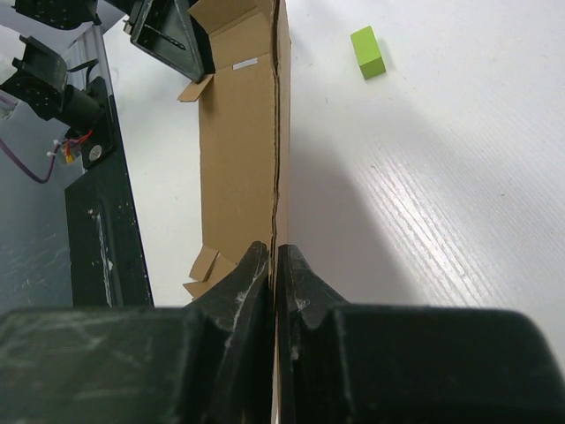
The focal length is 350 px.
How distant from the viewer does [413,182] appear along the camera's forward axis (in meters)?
0.330

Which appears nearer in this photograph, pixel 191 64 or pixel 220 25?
pixel 220 25

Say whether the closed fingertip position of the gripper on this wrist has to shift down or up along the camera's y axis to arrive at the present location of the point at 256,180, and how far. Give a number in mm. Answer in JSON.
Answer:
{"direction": "up", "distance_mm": 42}

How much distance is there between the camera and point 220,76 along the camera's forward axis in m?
0.314

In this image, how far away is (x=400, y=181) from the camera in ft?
1.100

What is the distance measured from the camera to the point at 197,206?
0.443m

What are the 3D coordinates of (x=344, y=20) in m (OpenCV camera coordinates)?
(0.082, -0.239, 0.437)

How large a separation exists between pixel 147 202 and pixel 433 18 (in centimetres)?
42.5

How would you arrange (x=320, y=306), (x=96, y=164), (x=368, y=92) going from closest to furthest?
(x=320, y=306) → (x=368, y=92) → (x=96, y=164)

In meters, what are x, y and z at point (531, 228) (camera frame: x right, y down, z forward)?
(0.202, 0.015, 0.275)

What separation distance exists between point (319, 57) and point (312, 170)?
6.14 inches

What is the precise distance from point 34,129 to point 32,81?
280 mm

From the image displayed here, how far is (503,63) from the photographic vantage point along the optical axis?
0.329m

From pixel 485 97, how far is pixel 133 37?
357 millimetres

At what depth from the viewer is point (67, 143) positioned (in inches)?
24.39

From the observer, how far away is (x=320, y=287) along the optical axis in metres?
0.094

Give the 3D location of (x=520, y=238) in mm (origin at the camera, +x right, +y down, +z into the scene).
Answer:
(193, 23, 276)

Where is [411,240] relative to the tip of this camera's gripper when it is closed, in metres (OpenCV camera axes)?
(0.121, 0.010, 0.163)

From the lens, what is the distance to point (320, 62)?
43.2cm

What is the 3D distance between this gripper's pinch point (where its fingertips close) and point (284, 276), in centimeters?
4.4

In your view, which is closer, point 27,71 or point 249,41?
point 249,41

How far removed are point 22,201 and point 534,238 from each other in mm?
780

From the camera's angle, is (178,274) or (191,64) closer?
(191,64)

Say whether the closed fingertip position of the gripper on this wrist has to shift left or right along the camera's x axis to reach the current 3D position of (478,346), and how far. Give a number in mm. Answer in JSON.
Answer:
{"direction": "right", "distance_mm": 20}

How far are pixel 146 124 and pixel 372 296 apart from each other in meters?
0.438

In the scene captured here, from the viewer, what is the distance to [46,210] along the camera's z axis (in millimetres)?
596

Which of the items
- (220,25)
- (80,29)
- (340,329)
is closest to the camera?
(340,329)
